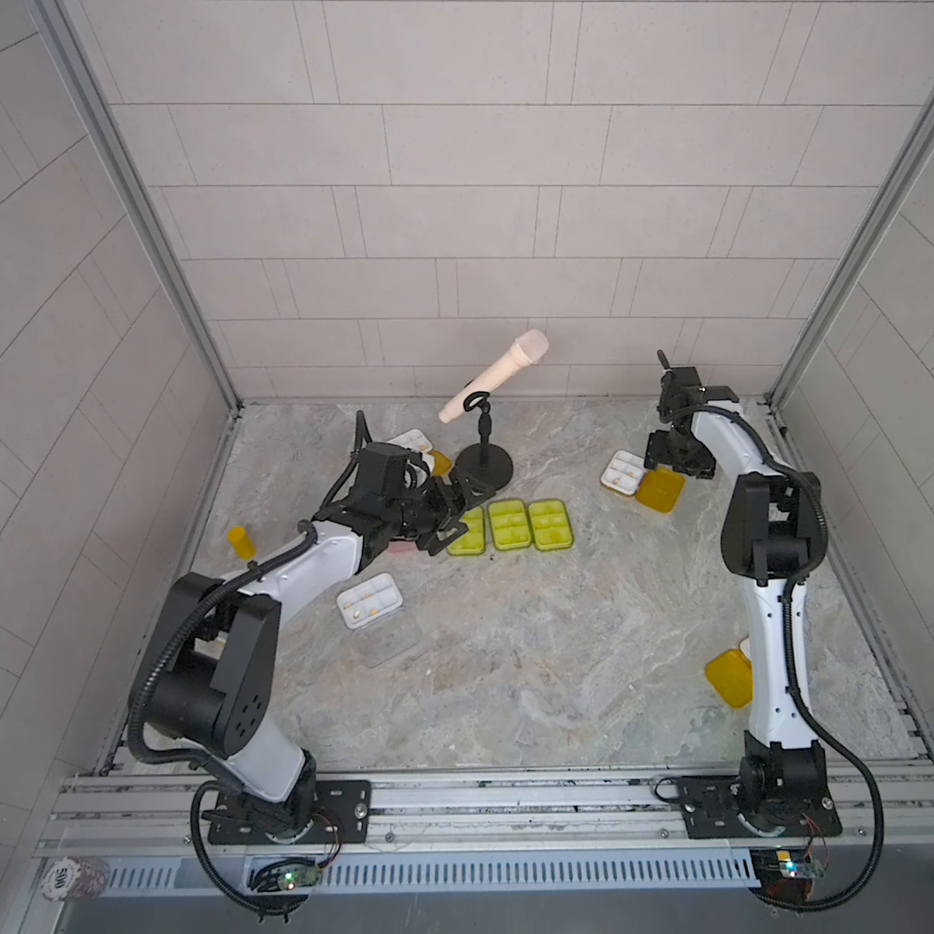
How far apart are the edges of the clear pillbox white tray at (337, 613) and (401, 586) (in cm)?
10.8
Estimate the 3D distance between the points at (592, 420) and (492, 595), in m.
0.446
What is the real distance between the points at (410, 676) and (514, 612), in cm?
18.8
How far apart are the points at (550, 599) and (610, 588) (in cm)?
10.1
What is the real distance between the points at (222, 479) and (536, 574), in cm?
61.6
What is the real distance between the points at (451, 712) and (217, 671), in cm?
45.9
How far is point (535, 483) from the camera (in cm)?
109.5
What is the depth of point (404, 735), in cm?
80.7
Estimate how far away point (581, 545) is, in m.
1.013
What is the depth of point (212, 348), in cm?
113.7
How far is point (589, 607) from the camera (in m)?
0.932
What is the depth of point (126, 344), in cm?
89.3
